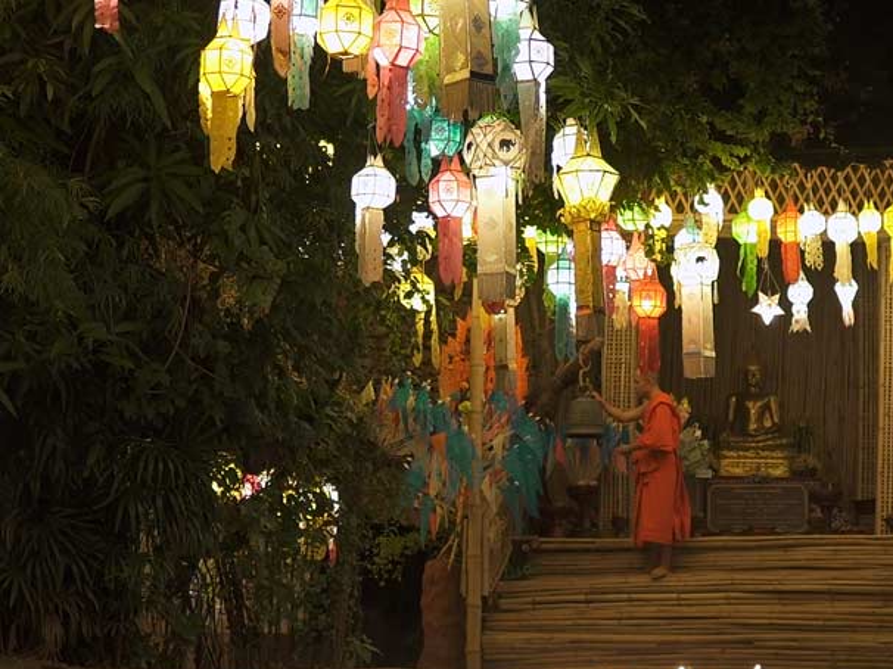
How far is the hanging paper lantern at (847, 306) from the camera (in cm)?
1263.3
